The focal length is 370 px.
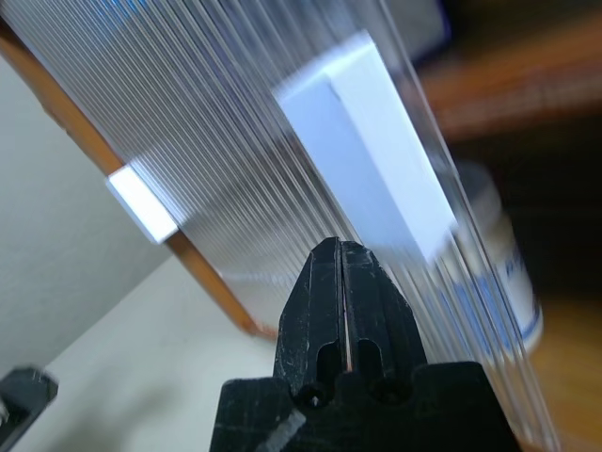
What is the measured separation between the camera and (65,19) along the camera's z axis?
17.7cm

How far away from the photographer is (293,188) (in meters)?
0.144

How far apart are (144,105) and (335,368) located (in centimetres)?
15.9

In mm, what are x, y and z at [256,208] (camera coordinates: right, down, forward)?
(-20, -8, 172)

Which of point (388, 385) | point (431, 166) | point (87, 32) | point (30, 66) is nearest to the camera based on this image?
point (388, 385)

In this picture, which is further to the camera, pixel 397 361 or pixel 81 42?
pixel 81 42

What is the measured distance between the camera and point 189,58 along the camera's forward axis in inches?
5.37

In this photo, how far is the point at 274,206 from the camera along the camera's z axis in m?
0.161

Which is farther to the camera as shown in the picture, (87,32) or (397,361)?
(87,32)

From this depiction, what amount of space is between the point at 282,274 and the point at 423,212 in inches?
4.57

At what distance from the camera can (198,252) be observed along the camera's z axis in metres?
0.276

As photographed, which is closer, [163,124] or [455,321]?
[455,321]

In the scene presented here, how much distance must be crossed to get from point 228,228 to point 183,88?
82mm

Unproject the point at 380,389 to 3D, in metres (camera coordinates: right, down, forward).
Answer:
(0.014, 0.028, 0.062)

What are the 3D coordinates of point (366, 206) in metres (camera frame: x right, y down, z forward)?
(0.017, -0.005, 0.092)

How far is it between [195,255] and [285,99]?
21.3 cm

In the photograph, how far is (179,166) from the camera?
196 millimetres

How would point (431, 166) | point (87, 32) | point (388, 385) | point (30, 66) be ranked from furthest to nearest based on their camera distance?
point (30, 66)
point (87, 32)
point (431, 166)
point (388, 385)

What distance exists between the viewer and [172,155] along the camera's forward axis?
192 millimetres

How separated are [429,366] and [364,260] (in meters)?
0.030

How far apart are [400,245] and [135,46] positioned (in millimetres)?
137

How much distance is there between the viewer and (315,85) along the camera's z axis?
0.254ft

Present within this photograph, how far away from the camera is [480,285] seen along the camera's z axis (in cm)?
11.1
